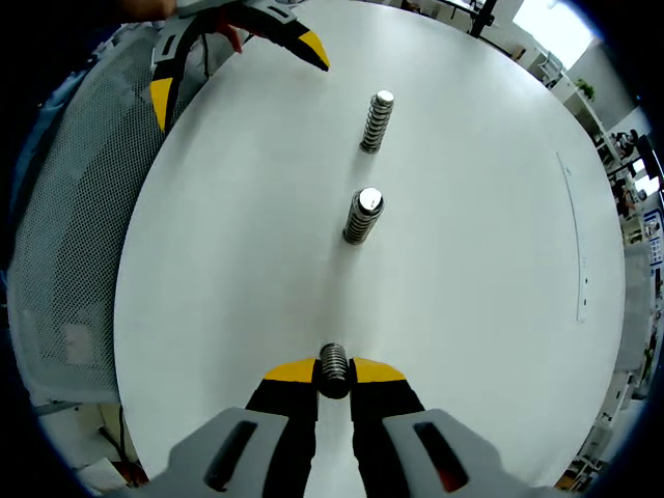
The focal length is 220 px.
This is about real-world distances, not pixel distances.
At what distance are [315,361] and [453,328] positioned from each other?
0.111m

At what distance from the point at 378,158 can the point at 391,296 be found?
0.365ft

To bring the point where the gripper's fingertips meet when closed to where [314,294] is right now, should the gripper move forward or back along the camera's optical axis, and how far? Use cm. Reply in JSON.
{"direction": "forward", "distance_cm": 2.1}

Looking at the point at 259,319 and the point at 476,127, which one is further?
the point at 476,127

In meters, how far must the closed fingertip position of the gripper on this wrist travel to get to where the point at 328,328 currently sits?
0.024

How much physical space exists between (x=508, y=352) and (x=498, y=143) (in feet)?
0.768

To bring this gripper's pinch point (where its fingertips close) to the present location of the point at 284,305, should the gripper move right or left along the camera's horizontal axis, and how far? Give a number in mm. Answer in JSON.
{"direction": "left", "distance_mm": 39}

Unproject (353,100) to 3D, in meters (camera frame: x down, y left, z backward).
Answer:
(-0.158, -0.017, -0.178)

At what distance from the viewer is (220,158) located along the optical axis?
0.160 metres

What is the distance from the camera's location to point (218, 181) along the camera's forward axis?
0.156 metres

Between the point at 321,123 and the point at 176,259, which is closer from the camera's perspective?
the point at 176,259

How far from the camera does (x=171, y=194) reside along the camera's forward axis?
152 millimetres

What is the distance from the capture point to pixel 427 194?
164 mm

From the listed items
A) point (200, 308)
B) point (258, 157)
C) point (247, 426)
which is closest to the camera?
point (247, 426)

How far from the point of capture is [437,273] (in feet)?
0.502

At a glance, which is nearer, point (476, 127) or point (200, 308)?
point (200, 308)

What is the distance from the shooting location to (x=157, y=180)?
0.154 m

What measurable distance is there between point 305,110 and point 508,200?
0.734 ft

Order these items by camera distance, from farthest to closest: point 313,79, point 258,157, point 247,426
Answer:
point 313,79, point 258,157, point 247,426

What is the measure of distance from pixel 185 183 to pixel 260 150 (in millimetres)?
76

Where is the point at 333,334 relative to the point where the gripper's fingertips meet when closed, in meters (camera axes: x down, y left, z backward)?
(-0.009, 0.006, -0.017)

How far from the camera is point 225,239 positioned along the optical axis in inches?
5.86

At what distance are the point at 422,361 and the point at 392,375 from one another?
74 mm

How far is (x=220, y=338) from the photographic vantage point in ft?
0.448

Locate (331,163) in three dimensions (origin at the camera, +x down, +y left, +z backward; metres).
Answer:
(-0.075, 0.004, -0.163)

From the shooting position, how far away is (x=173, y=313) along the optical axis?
0.447 ft

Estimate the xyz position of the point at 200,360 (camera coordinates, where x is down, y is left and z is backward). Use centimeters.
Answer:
(8.0, 10.4, -13.2)
